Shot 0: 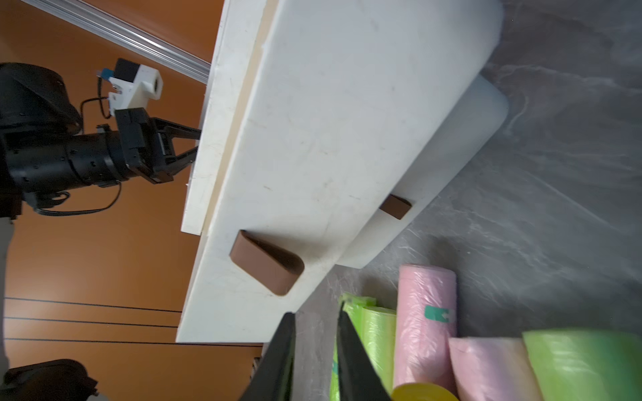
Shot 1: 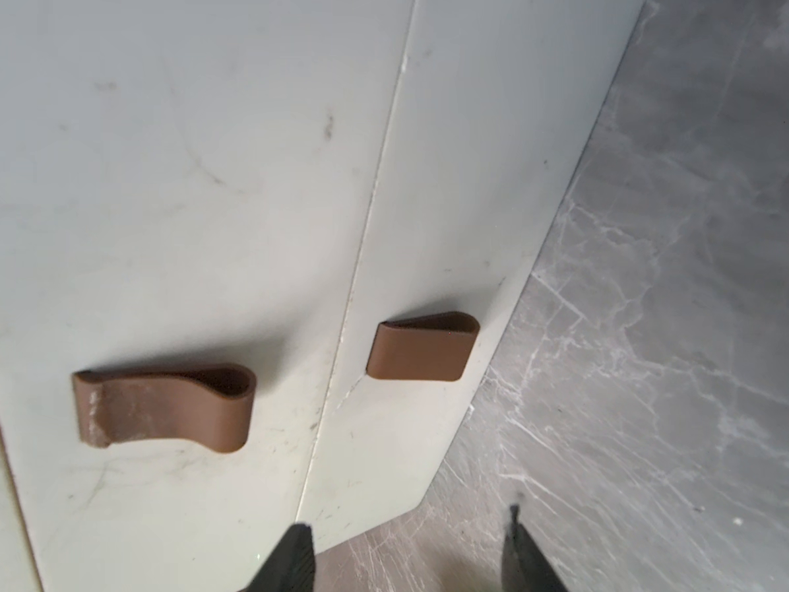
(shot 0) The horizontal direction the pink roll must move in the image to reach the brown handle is left.
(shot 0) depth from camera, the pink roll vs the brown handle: farther
